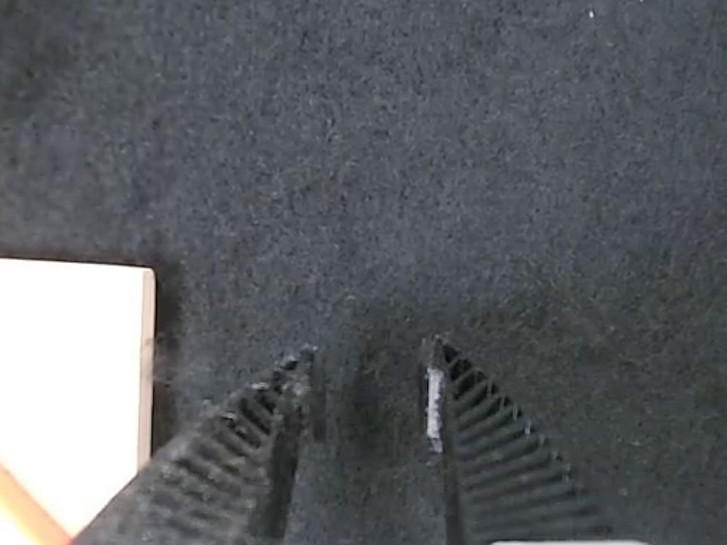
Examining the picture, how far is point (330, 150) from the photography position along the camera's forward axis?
0.14 metres

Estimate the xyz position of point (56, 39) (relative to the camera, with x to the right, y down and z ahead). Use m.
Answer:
(-0.062, -0.047, 0.134)

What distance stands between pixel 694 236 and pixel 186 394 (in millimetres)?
114

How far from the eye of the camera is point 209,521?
3.42 inches

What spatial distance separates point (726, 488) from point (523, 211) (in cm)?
7.6

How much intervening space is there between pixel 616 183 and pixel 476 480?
0.07 m

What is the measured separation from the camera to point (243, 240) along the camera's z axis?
0.448ft

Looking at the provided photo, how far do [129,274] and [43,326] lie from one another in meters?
0.02

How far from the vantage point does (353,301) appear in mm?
138

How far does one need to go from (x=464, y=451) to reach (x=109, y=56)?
10.5cm

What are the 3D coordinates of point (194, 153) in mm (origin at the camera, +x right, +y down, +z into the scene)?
(-35, -25, 136)

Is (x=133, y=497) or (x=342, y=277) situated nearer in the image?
(x=133, y=497)

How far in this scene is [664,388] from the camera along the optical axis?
5.51 inches

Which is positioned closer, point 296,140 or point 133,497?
point 133,497

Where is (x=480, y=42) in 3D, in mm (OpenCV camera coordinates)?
(24, -48, 136)

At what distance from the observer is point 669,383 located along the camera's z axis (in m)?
0.14

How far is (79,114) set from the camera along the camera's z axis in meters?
0.14

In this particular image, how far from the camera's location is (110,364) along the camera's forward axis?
134 millimetres

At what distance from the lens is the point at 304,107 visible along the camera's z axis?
0.446ft

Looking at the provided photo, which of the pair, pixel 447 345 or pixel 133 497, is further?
pixel 447 345

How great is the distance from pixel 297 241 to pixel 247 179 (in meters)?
0.02
